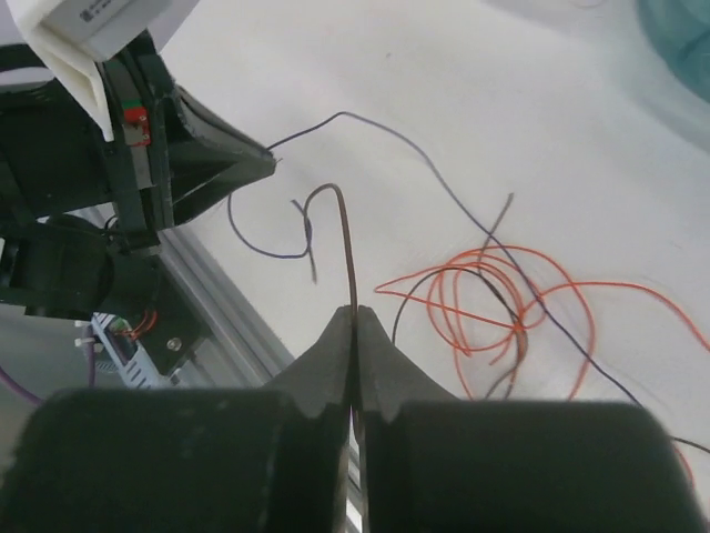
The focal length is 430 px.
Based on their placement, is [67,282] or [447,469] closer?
[447,469]

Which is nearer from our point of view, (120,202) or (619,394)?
(120,202)

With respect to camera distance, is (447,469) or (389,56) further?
(389,56)

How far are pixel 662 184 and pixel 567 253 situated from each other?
8.1 centimetres

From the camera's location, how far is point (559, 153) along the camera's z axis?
34.1 cm

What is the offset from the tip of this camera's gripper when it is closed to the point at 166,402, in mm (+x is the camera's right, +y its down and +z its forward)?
(-14, -7, -115)

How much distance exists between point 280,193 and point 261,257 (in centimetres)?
6.7

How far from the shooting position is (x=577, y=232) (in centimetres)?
32.4

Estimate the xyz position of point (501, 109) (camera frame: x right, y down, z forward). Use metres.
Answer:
(0.124, -0.139, 0.366)

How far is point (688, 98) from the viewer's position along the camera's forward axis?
31.4 centimetres

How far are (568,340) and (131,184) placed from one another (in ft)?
0.963

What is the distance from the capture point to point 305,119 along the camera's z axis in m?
0.444

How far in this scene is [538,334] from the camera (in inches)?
12.56

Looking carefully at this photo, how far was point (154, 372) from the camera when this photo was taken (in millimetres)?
446

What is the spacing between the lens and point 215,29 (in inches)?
20.79

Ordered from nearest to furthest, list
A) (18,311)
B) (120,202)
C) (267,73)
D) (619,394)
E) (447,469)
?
(447,469) → (120,202) → (619,394) → (267,73) → (18,311)

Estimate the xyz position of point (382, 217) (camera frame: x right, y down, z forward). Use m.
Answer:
(0.023, -0.049, 0.387)

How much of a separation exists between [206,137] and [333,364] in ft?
0.560

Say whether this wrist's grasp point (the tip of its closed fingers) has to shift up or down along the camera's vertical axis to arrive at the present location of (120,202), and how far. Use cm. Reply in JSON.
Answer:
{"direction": "up", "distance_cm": 5.0}

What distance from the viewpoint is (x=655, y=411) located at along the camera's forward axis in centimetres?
28.3

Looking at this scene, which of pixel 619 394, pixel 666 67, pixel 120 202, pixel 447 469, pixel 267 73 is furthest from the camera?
pixel 267 73

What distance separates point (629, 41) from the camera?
33.8cm

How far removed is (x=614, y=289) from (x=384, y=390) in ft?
0.946

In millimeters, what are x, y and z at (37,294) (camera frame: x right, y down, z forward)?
(-249, 18, 335)

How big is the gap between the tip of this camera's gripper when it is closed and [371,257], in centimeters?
23.7

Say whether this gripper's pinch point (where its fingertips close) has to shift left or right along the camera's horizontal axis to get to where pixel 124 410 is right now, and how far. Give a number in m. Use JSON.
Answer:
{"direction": "left", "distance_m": 0.017}

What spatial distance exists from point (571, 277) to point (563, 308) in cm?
2.4
